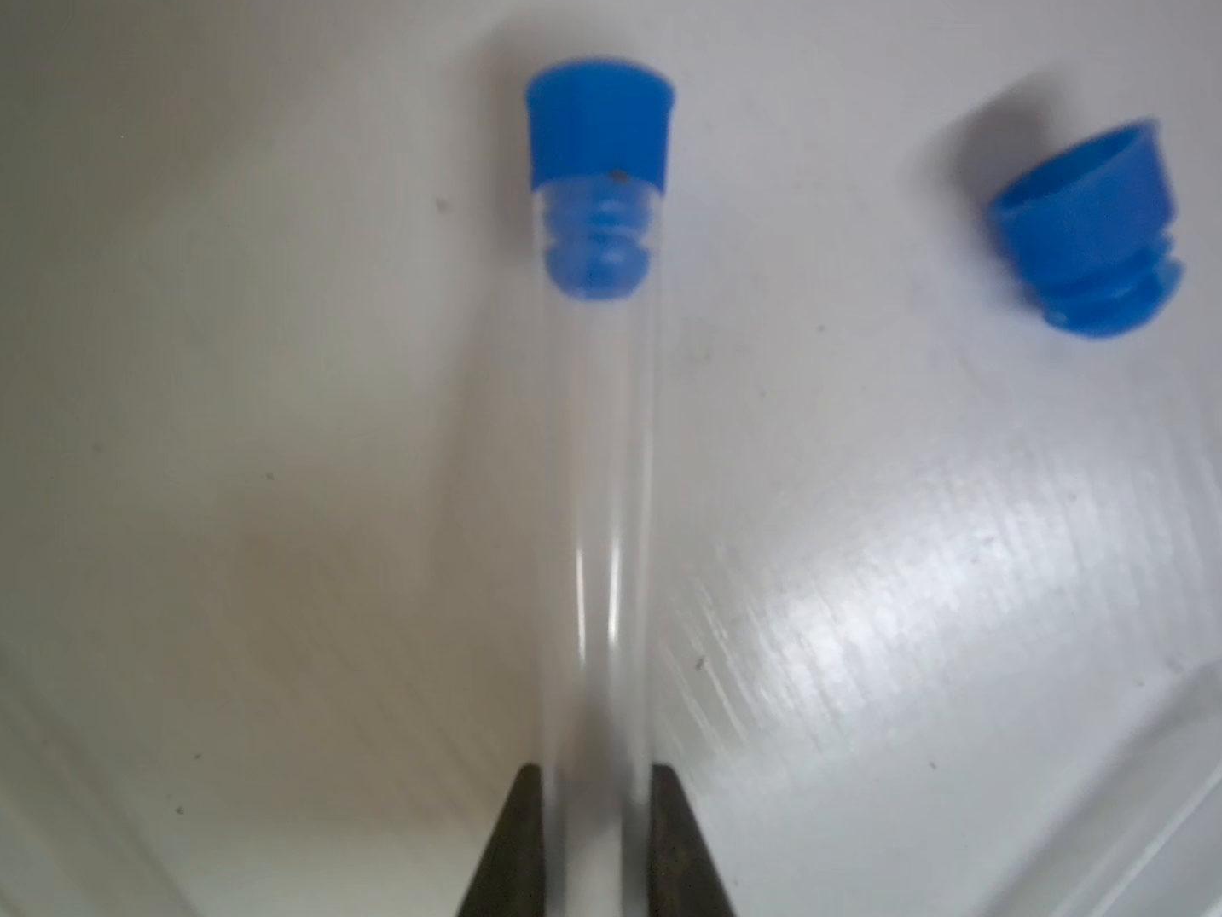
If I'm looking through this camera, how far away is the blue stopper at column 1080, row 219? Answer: 6.5 centimetres
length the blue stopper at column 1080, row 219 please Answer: 2.1 centimetres
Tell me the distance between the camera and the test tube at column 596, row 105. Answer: 6.6 centimetres
